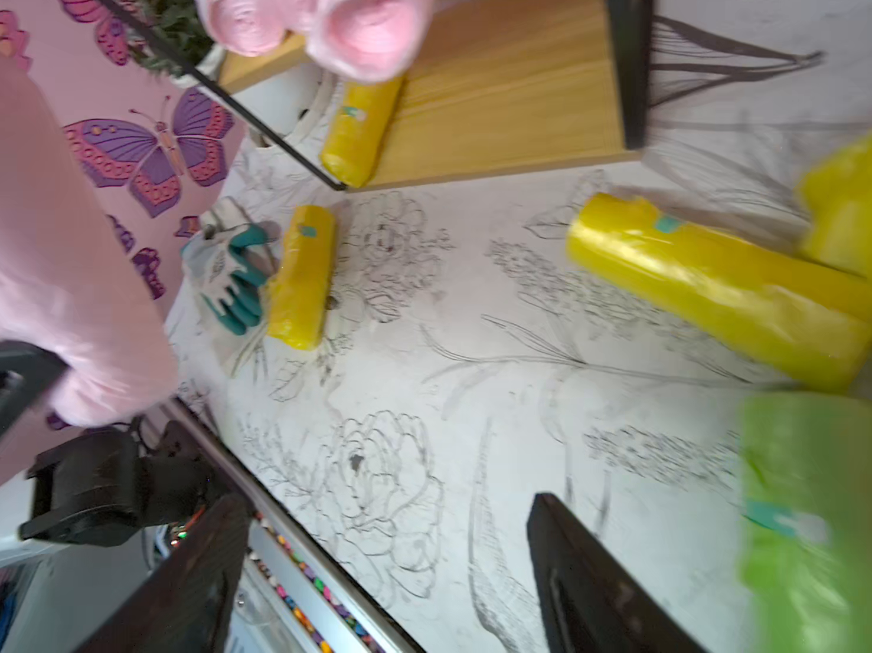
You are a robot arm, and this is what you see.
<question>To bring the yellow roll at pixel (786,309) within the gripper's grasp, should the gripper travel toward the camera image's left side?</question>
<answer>no</answer>
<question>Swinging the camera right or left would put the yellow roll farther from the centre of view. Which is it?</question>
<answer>left</answer>
